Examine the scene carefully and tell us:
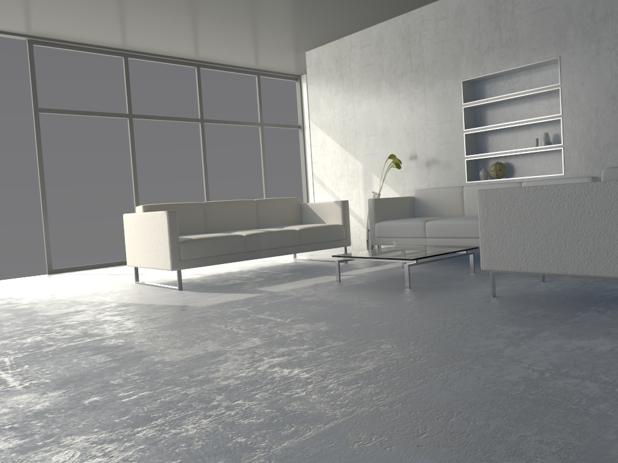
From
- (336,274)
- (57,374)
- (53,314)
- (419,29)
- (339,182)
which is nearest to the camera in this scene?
(57,374)

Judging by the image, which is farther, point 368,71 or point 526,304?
point 368,71

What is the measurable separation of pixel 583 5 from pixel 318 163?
132 inches

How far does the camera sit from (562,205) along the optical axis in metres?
2.55

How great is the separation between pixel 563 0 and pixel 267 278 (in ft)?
10.9

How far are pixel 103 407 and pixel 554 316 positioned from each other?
1899 mm

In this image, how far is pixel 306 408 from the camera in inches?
59.1

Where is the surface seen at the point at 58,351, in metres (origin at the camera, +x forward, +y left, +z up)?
(2.33, 1.09, -0.52)

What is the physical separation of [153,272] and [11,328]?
235 cm

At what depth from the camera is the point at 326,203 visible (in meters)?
5.20

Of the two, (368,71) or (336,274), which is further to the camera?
(368,71)

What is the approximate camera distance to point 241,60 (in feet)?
22.9

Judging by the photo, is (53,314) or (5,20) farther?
(5,20)

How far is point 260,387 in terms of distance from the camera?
170 cm

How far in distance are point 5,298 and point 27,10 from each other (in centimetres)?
267

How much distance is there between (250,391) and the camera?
1.67 metres

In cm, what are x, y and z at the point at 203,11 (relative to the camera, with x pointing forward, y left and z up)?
(517, 102, 213)

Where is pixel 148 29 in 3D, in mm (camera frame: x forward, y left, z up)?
(5591, 1680, 2109)

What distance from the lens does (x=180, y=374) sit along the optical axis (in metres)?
1.90

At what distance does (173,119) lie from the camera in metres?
6.67

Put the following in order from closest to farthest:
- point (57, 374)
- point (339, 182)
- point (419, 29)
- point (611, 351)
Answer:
1. point (611, 351)
2. point (57, 374)
3. point (419, 29)
4. point (339, 182)

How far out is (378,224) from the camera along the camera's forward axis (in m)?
4.98

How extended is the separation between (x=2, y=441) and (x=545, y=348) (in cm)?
174
